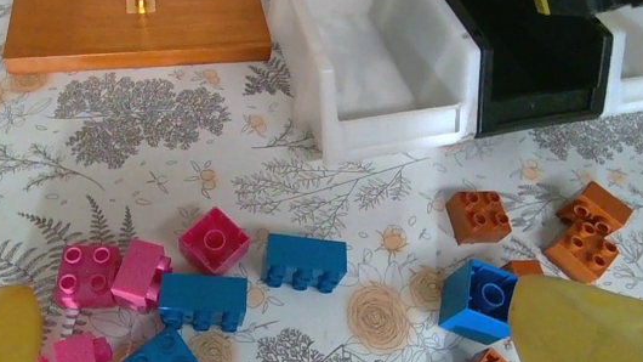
After swapping the positions of the blue brick seen at [306, 260] and the orange brick seen at [479, 218] in an editor, which side of the blue brick seen at [306, 260] is the orange brick seen at [479, 218] on, left or right?
=> Left
To shift the view from the magenta brick seen at [214, 242] toward the orange brick seen at [479, 218], should the camera pan left or right?
=> Right
